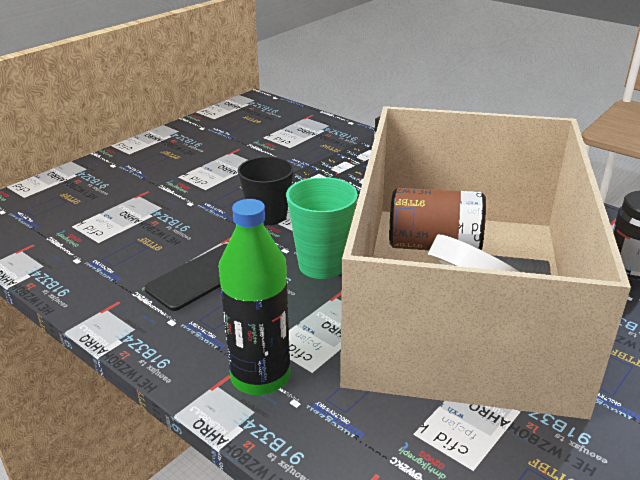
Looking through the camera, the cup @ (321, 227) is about 33.5 inches away.
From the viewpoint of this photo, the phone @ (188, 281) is 35.1 inches away.
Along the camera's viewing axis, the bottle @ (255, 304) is 26.2 inches out.
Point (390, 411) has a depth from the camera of 28.1 inches.
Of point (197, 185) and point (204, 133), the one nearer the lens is point (197, 185).
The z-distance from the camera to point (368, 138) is 50.1 inches.
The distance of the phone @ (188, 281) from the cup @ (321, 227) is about 7.5 inches.
